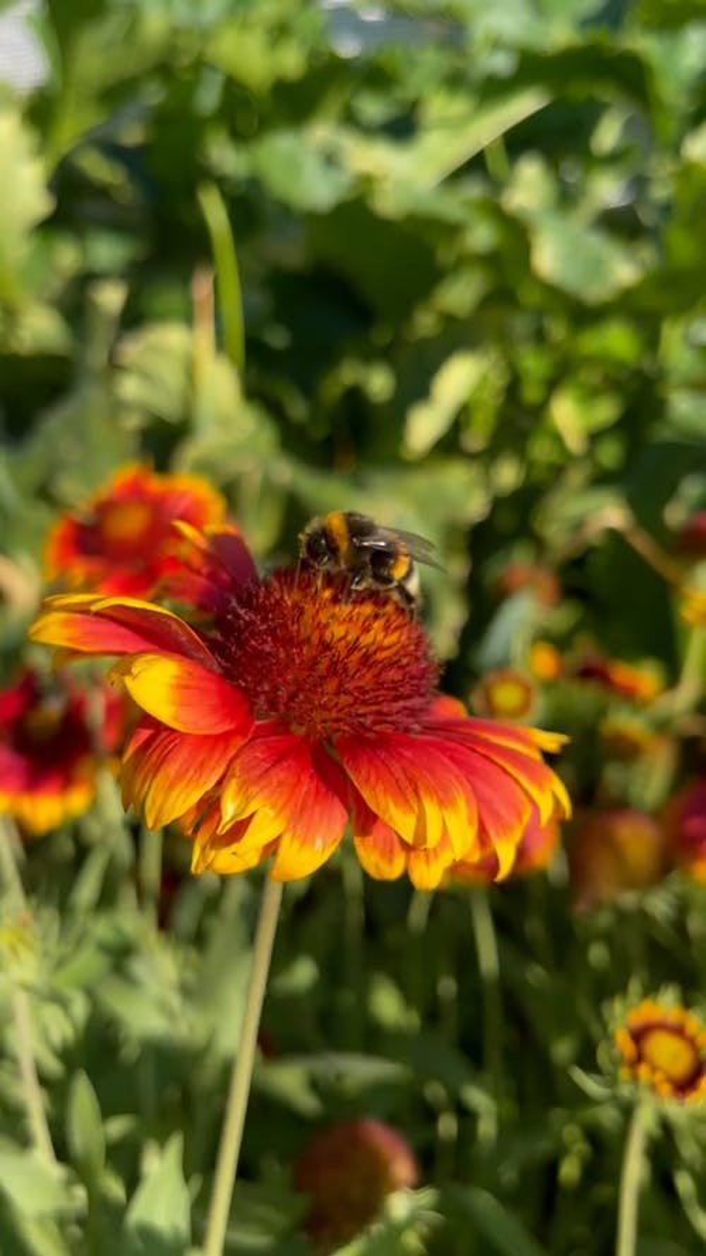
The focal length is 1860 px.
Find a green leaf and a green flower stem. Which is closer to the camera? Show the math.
Green leaf: at (225, 273), depth ≈ 49.3 cm
Green flower stem: at (490, 996), depth ≈ 34.0 cm
Compare the depths: 34.0 < 49.3
Answer: green flower stem
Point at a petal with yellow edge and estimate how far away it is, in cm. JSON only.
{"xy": [115, 626], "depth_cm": 23.0}
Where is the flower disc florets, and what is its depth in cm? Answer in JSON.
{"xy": [325, 657], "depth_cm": 23.3}
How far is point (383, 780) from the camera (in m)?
0.216
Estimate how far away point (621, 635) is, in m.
0.489
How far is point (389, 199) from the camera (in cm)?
46.1
